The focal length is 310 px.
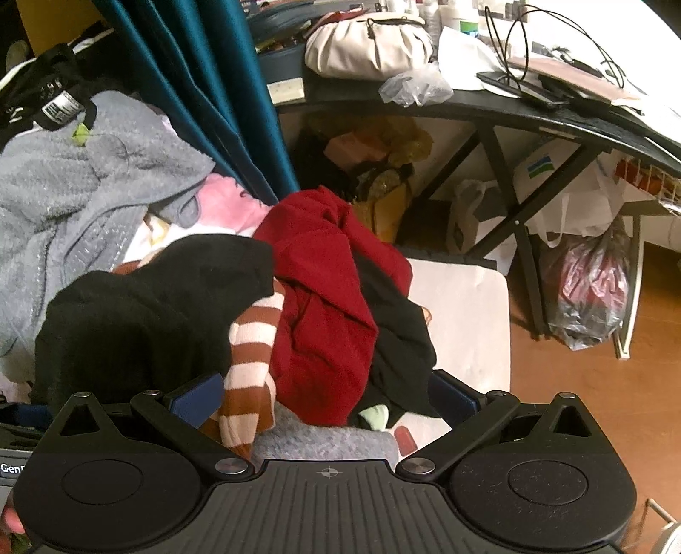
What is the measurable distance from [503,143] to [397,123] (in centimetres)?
36.3

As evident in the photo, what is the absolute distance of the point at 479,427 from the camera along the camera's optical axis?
0.222 feet

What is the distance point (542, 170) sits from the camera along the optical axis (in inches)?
27.54

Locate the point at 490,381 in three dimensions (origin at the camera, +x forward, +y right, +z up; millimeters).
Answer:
(353, 209, -107)

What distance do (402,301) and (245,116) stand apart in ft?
1.154

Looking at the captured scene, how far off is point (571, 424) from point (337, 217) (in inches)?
11.71

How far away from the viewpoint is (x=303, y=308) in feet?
0.898

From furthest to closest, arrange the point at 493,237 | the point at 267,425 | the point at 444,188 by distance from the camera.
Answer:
the point at 444,188, the point at 493,237, the point at 267,425

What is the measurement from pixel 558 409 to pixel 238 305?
0.203 metres

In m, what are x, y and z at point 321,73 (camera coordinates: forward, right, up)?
(0.441, -0.005, 0.375)

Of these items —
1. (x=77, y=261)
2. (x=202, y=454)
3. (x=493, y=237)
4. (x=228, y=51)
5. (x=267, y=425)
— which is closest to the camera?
(x=202, y=454)

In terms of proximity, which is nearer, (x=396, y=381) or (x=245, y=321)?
(x=245, y=321)

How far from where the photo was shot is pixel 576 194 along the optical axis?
62.2 centimetres

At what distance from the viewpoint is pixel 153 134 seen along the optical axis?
12.16 inches

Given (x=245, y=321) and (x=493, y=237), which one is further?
(x=493, y=237)

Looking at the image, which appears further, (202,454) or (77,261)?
(77,261)

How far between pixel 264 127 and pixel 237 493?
49.2 centimetres

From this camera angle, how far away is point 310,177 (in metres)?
0.810

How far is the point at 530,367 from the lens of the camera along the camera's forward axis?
0.829m

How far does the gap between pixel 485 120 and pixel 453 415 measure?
1.454 ft

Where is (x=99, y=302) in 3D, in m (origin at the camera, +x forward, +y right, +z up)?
(0.141, -0.122, -0.003)

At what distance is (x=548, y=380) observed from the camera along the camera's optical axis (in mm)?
792

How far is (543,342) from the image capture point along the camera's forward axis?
861mm
